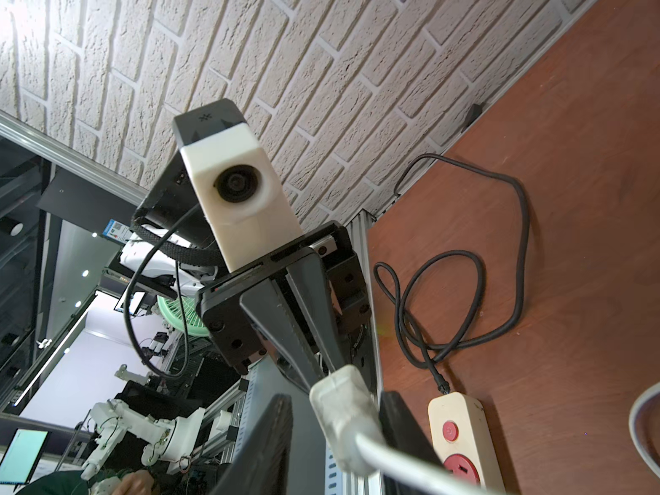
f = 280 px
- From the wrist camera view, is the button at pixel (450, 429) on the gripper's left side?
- No
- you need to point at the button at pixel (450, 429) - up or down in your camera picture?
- Down
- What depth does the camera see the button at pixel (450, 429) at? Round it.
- 27 centimeters
